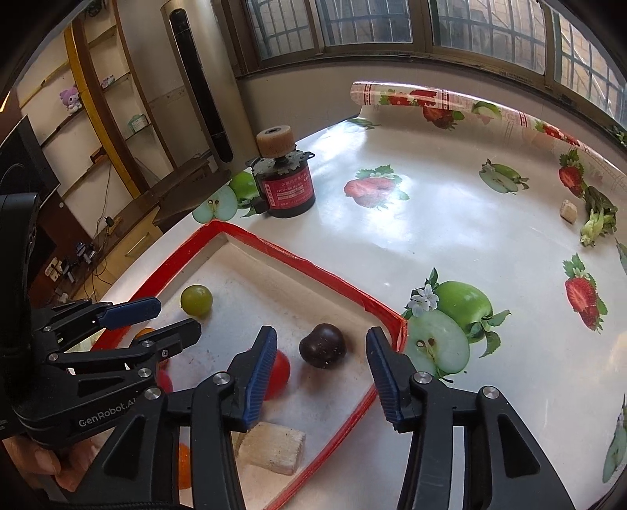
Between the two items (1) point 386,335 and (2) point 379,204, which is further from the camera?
(2) point 379,204

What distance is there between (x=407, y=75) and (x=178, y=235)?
1.195 metres

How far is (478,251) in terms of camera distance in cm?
18.2

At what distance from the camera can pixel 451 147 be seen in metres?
0.303

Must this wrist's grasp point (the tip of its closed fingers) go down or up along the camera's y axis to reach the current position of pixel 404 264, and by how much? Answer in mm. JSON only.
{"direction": "up", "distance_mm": 41}

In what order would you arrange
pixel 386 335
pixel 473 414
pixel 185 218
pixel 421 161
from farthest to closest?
1. pixel 421 161
2. pixel 185 218
3. pixel 386 335
4. pixel 473 414

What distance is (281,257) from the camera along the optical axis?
0.182m

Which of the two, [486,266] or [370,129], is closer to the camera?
[486,266]

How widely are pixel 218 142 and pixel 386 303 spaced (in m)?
1.836

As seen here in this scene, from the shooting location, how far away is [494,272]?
0.166m

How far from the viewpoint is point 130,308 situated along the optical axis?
14.4 cm

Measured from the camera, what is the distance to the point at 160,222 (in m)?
0.886

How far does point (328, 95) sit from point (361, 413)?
5.056ft

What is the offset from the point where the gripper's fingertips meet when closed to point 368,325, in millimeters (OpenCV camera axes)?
(32, 0, 29)

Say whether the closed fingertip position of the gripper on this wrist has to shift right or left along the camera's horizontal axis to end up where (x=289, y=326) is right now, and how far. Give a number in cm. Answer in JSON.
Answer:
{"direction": "left", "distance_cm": 2.3}

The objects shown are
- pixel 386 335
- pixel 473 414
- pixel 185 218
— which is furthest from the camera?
pixel 185 218

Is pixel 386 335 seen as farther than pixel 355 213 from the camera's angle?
No

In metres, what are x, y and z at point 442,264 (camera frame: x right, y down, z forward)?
(0.101, -0.005, 0.181)

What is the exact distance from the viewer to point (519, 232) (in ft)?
0.610

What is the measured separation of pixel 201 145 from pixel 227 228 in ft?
6.572

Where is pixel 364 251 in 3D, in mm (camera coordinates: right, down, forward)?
(38, -16, 204)

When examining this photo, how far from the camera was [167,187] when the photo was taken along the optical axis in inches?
43.83

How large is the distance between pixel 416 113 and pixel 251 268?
383 mm

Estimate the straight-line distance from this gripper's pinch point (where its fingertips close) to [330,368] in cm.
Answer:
3.2

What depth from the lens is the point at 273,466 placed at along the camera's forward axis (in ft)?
0.299

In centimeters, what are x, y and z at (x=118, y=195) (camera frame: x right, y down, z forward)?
(-157.6, -58.4, 132.4)

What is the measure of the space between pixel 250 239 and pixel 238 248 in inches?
1.42
